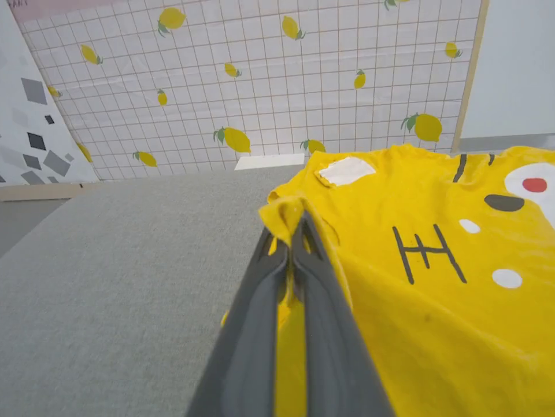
Q1. Quick one: the lemon-patterned tiled panel located at (257,87) or pixel (352,28), which is farther out from the camera?
A1. the lemon-patterned tiled panel located at (257,87)

Q2. From where this photo was taken, how far away is pixel (40,381) (centimetres)?
A2. 19.9 cm

Q3. what is distance between the lemon-patterned tiled panel located at (257,87) and the garment located at (477,324)
(Unit: centimetres)
A3. 79.1 cm

Q4. From where this photo was taken, how far away is the garment located at (477,324) (centimetres)?
A4. 18.5 cm

Q5. Estimate depth: pixel (81,343). (Unit: centimetres)
A5. 22.1 cm

